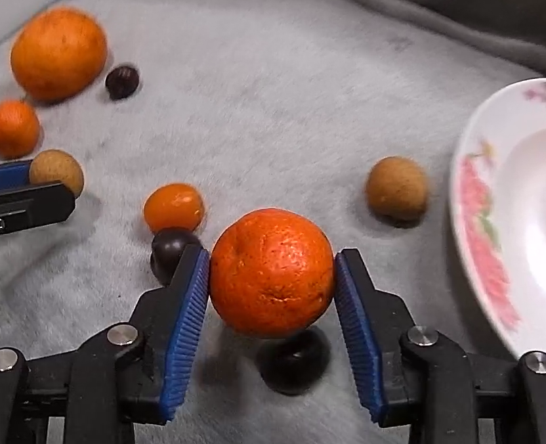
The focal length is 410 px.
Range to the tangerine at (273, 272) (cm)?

11.4cm.

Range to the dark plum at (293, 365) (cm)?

13.4cm.

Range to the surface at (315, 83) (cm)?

22.9cm.

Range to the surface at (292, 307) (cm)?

11.4cm.

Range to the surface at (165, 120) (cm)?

22.6cm.

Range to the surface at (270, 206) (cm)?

18.9cm.

